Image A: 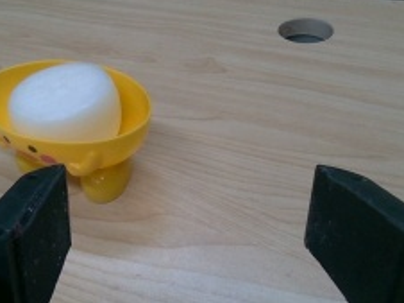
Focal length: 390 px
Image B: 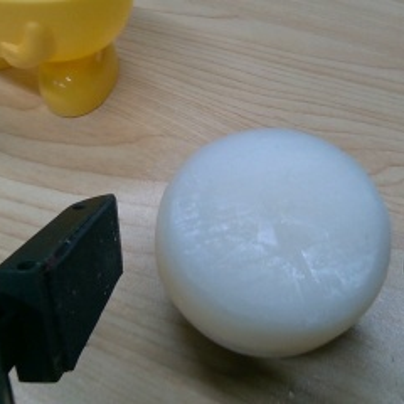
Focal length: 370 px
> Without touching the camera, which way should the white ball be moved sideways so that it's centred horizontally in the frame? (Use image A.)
right
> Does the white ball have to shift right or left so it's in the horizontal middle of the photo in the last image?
left
